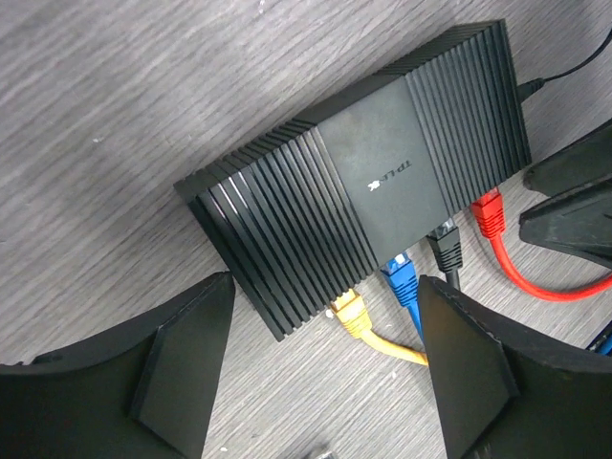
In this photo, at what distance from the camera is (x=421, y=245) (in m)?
0.208

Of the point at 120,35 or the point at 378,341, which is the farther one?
the point at 378,341

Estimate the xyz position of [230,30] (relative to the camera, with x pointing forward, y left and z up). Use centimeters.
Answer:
(14.6, 2.6, 7.0)

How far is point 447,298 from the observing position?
111 millimetres

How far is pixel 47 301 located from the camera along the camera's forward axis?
0.149 metres

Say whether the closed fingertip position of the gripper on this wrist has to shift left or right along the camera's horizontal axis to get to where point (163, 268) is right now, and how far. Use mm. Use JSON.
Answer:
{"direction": "left", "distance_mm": 61}

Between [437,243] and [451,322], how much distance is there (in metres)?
0.087

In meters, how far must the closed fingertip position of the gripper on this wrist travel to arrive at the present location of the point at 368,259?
0.024

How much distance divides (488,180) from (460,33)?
2.43 inches

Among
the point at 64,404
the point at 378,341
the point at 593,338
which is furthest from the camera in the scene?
the point at 593,338

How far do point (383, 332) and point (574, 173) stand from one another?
128 mm

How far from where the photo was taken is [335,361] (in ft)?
0.679

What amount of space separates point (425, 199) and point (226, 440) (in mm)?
144

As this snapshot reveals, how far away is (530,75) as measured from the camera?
203 millimetres

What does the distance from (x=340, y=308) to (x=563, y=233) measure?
0.103 metres

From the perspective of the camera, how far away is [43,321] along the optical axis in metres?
0.150

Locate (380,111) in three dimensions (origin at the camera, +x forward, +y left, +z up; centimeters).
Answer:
(14.7, -2.7, 4.2)

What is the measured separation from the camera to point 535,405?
62 millimetres

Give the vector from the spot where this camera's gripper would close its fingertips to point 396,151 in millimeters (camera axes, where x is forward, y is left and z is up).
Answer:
(5, -28, 48)

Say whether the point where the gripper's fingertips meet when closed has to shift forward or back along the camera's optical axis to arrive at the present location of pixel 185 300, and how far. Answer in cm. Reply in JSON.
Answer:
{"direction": "back", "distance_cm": 3.5}

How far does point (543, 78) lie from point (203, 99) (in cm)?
17.2

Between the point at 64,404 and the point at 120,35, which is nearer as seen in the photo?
the point at 64,404

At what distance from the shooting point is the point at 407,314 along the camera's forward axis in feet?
0.713

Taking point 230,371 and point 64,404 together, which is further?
point 230,371

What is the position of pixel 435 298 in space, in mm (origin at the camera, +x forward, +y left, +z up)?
(121, -39, -21)

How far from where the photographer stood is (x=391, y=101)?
0.484 ft

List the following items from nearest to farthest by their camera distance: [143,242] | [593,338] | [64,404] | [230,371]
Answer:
[64,404] → [143,242] → [230,371] → [593,338]
